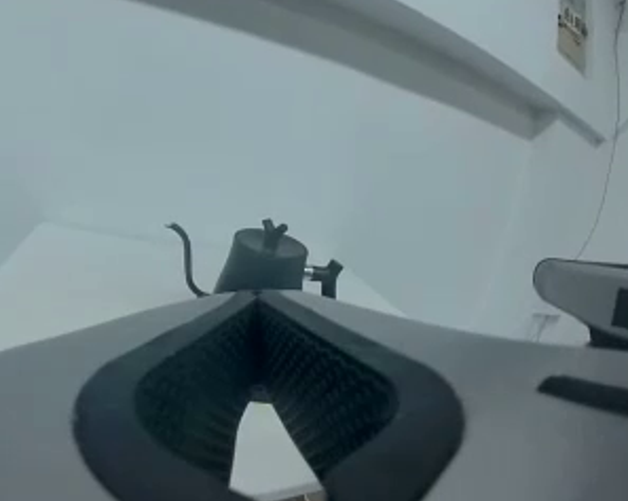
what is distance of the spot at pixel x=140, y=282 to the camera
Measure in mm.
550 mm
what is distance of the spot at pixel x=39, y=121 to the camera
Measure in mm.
488 mm
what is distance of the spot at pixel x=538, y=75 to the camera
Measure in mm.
944 mm
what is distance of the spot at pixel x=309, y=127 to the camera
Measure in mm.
783 mm
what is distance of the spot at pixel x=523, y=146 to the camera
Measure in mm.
1293 mm
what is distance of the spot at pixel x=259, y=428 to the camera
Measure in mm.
373 mm
